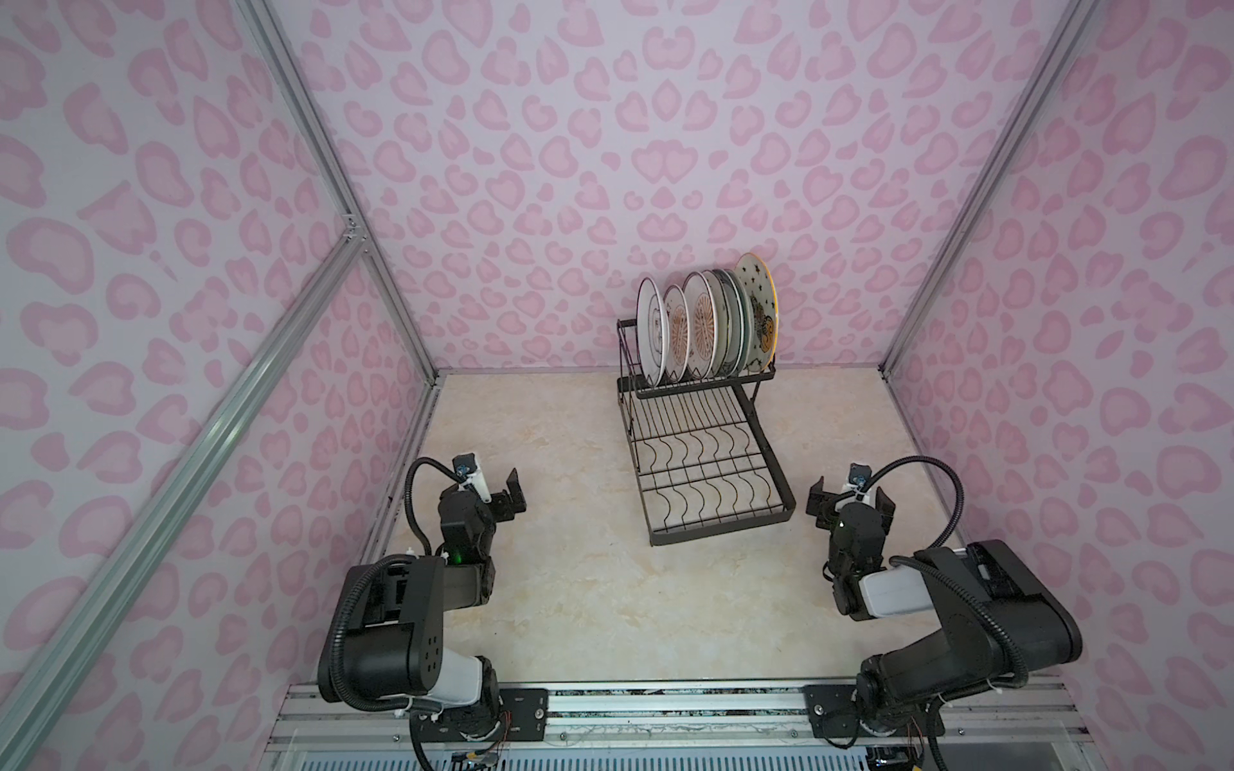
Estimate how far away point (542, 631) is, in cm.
83.6
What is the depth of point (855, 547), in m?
0.714
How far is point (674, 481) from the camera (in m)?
1.003
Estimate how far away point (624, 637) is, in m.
0.829
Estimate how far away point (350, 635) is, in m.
0.458
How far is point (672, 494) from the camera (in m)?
0.987
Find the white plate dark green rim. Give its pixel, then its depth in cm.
(735, 356), 84.0 cm
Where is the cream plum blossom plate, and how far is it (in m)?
(720, 360), 0.837 m
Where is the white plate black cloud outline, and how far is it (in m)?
(648, 337), 0.947 m
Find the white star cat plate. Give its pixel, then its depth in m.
(765, 329), 0.868 m
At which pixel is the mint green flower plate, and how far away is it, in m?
(737, 357), 0.841 m
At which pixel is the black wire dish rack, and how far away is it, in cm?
(707, 462), 103.0 cm
